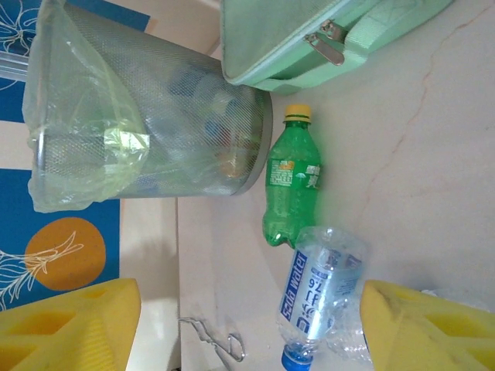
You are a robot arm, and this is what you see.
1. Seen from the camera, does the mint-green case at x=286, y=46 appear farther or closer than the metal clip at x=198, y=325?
closer
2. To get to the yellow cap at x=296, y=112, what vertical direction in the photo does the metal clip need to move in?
up
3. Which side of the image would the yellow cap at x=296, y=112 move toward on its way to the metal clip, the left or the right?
left
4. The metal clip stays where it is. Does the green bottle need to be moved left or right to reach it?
left
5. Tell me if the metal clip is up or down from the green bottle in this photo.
down
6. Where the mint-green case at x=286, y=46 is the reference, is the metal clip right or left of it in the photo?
left
